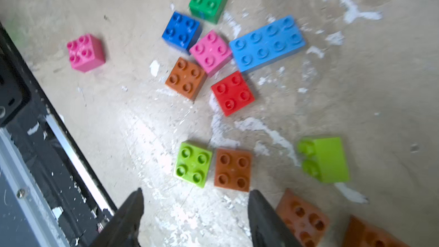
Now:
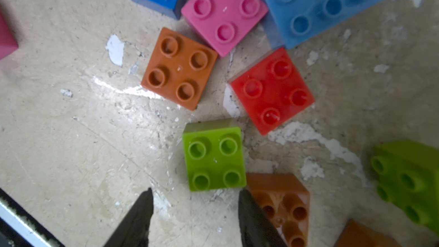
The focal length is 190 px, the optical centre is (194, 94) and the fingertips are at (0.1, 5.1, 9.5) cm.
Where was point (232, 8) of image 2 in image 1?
[213, 50]
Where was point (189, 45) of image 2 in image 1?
[191, 65]
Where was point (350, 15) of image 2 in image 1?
[273, 57]
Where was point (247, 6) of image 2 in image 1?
[220, 49]
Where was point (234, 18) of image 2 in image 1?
[214, 54]
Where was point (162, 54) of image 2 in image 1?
[177, 68]
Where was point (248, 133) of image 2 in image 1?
[222, 121]
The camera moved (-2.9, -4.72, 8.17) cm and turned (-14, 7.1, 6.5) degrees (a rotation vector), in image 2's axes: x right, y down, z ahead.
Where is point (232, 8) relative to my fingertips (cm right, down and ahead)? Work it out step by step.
Match in image 1: (213, 50)
Lens distortion: small
Corrected for the turn = (213, 50) rotated by (14, -7.1, -6.5) degrees = (182, -3)
Parallax in x = 182 - 232 = -50 px
Pixels from centre = 182 - 194 = -12 px
Depth = (focal length * move right - pixels from centre * move ahead) / parallax = (190 * (-2.9) - (-12) * 8.17) / (-50) = (-551 - (-98.04)) / (-50) = -452.96 / (-50) = 9.1 cm
Right of the camera ≈ 1.8 cm
Down from the camera ≈ -3.8 cm
From the fingertips = (right, down, depth) - fingertips = (1.8, -3.8, 9.1) - (0.1, 5.1, 9.5) = (1.7, -8.9, -0.4) cm
Between the fingers? no
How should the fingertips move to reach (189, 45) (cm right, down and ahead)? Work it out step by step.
Match in image 1: (191, 65)
Lens distortion: small
Corrected for the turn = (191, 65) rotated by (14, -7.1, -6.5) degrees = (160, 16)
Parallax in x = 160 - 189 = -29 px
Pixels from centre = 160 - 194 = -34 px
Depth = (focal length * move right - pixels from centre * move ahead) / parallax = (190 * (-2.9) - (-34) * 8.17) / (-29) = (-551 - (-277.78)) / (-29) = -273.22 / (-29) = 9.4 cm
Right of the camera ≈ -0.2 cm
Down from the camera ≈ -2.2 cm
From the fingertips = (right, down, depth) - fingertips = (-0.2, -2.2, 9.4) - (0.1, 5.1, 9.5) = (-0.3, -7.3, -0.1) cm
Between the fingers? no
